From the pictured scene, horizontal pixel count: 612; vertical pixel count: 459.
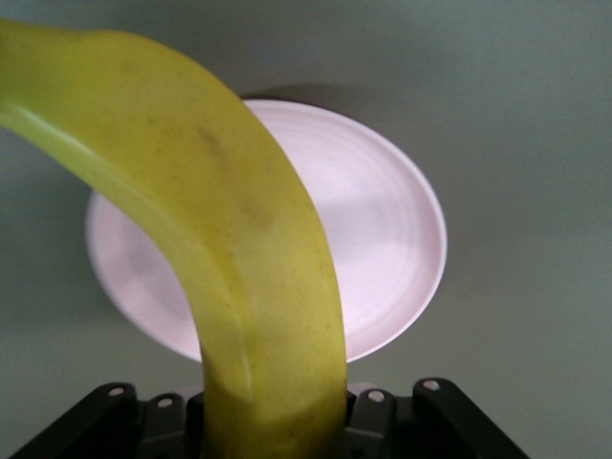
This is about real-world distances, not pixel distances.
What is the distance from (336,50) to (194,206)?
11.7cm

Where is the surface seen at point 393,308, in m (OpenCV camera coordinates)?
(0.056, 0.051, 0.242)

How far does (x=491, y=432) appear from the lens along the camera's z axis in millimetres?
96

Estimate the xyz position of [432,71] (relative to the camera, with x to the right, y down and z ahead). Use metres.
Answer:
(0.058, -0.074, 0.171)

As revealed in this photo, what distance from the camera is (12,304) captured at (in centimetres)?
26.4

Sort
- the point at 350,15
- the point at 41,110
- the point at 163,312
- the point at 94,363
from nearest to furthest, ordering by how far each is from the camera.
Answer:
the point at 41,110 → the point at 350,15 → the point at 163,312 → the point at 94,363

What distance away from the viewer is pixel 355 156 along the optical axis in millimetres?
184

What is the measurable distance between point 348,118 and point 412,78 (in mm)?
37

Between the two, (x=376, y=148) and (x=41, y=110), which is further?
(x=376, y=148)

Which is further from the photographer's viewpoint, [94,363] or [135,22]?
[94,363]

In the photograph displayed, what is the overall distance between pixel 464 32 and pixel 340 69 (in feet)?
0.183

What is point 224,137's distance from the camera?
0.089 meters

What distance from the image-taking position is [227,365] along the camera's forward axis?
0.315ft

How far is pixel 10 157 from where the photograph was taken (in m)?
0.196

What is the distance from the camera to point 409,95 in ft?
0.582

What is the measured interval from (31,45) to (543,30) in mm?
189

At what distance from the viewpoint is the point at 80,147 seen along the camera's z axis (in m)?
0.080

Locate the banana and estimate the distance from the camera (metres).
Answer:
(221,249), 0.087 metres

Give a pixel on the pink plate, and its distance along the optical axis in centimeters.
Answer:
(382,229), 21.3 centimeters
